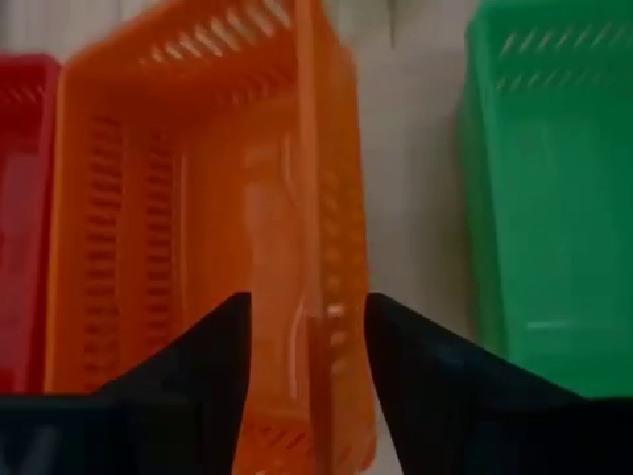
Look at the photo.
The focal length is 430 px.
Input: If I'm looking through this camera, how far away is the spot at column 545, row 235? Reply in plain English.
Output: Relative to the camera, the spot at column 545, row 235 sits at a depth of 212mm.
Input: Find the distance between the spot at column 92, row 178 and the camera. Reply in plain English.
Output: Relative to the camera, the spot at column 92, row 178 sits at a depth of 171mm.
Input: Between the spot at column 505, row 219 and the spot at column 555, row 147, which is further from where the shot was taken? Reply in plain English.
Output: Measured from the camera, the farther of the spot at column 555, row 147 and the spot at column 505, row 219 is the spot at column 555, row 147.
